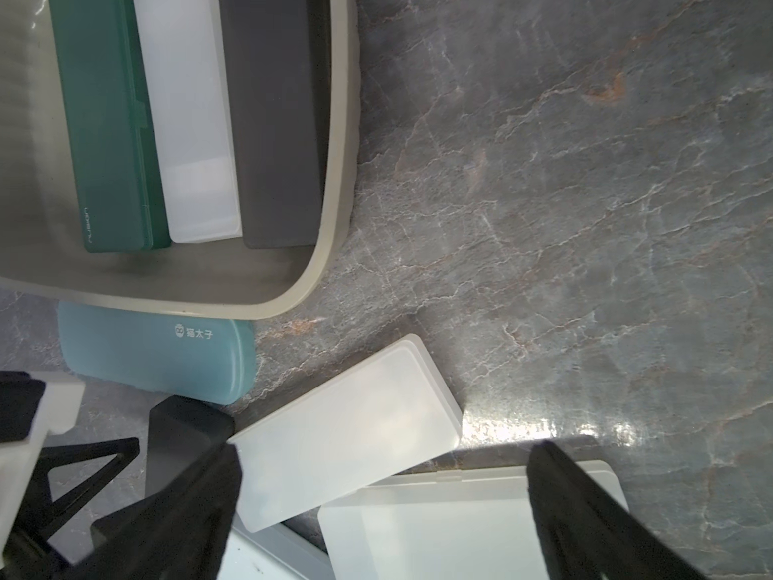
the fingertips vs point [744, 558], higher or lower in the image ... higher
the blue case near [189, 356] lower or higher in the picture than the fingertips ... higher
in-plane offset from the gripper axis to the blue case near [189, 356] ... left by 15.4 cm; down by 8.8 cm
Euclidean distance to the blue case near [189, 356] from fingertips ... 23.1 cm
